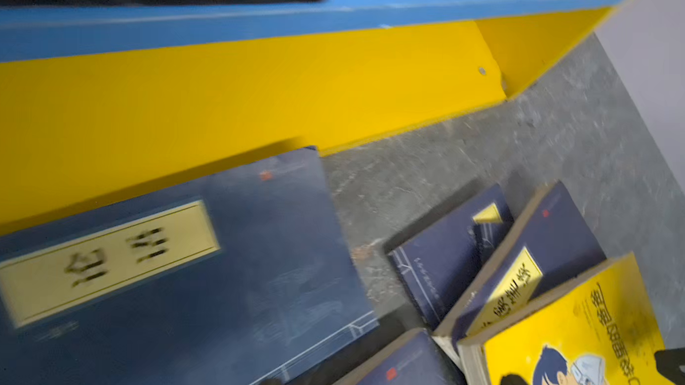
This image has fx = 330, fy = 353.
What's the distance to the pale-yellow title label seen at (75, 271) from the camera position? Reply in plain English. Somewhere near 172 mm.
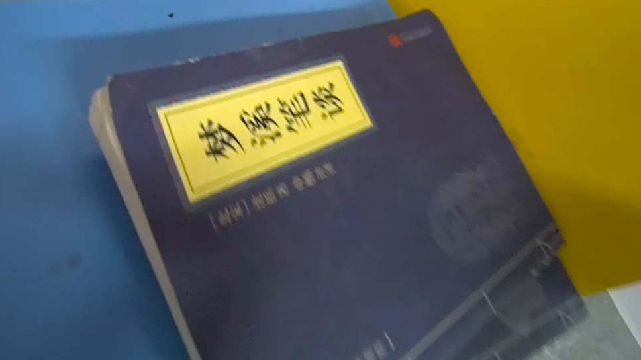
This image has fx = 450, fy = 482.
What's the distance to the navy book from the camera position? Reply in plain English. Somewhere near 164 mm.
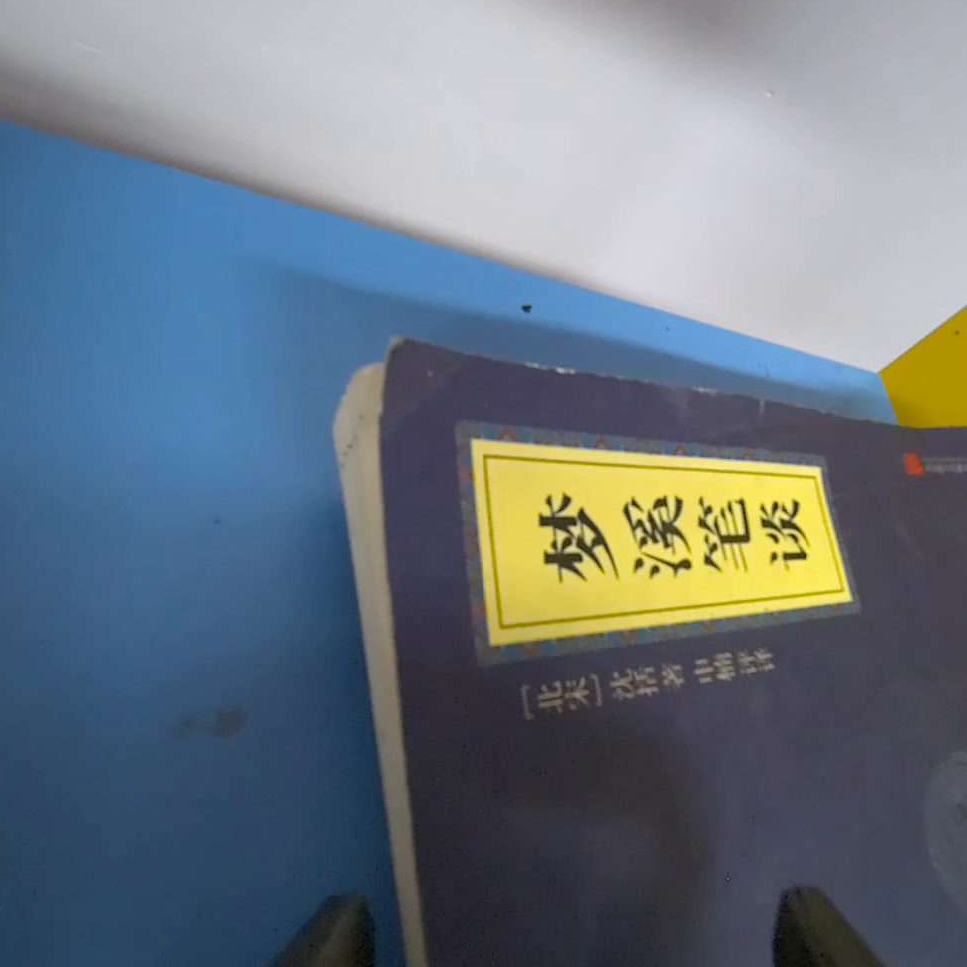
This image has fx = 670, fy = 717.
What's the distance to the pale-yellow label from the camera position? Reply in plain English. Somewhere near 121 mm.
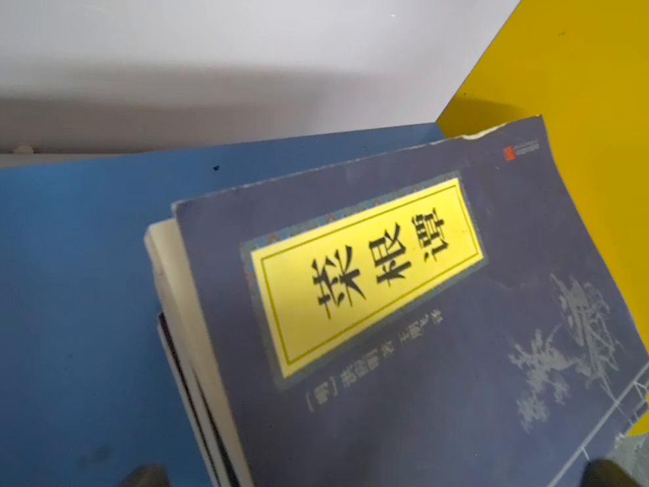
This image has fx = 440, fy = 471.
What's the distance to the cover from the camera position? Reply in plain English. Somewhere near 136 mm.
